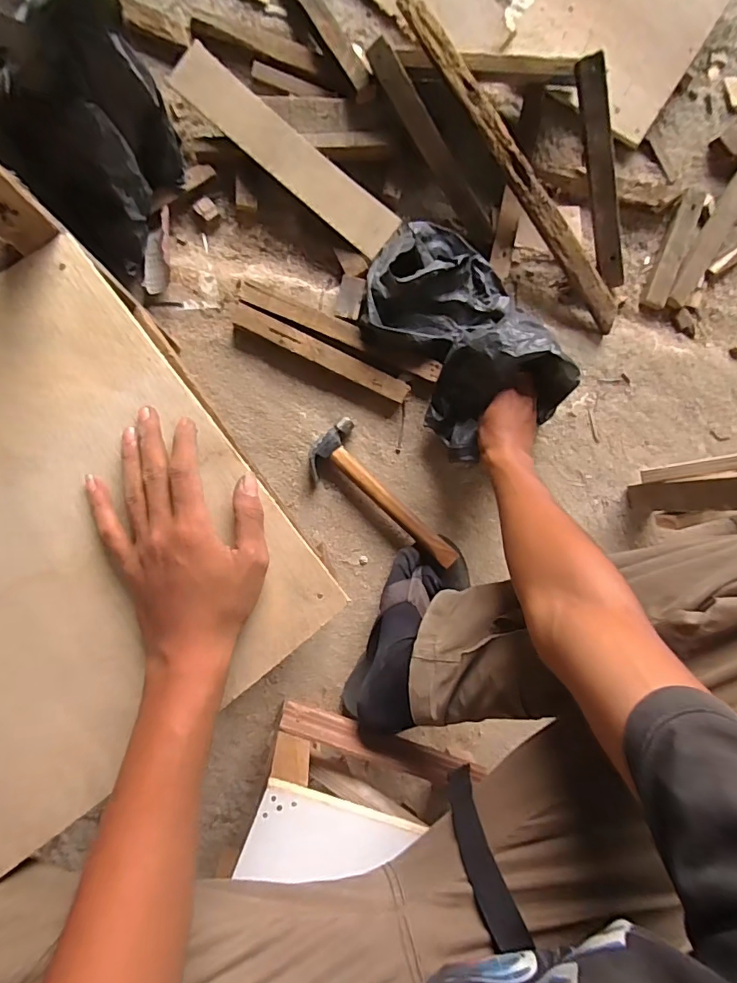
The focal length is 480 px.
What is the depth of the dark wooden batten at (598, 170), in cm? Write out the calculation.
Edges: (589, 55), (611, 290)
Actual size ~ 31.1 cm
Apparent size = sqrt((611 - 589)**2 + (290 - 55)**2) = 236 px
Depth = focal length * actual size / apparent size = 480 * 31.1 / 236 = 63.3 cm
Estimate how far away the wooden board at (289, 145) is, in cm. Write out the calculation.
Edges: (180, 60), (386, 241)
Actual size ~ 36.0 cm
Apparent size = sqrt((386 - 180)**2 + (241 - 60)**2) = 274 px
Depth = focal length * actual size / apparent size = 480 * 36.0 / 274 = 63.1 cm
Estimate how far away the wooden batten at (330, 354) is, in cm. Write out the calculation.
Edges: (232, 311), (408, 396)
Actual size ~ 26.8 cm
Apparent size = sqrt((408 - 232)**2 + (396 - 311)**2) = 195 px
Depth = focal length * actual size / apparent size = 480 * 26.8 / 195 = 66.0 cm
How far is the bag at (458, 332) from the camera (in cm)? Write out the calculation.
Edges: (388, 239), (544, 423)
Actual size ~ 30.6 cm
Apparent size = sqrt((544 - 388)**2 + (423 - 239)**2) = 241 px
Depth = focal length * actual size / apparent size = 480 * 30.6 / 241 = 60.9 cm
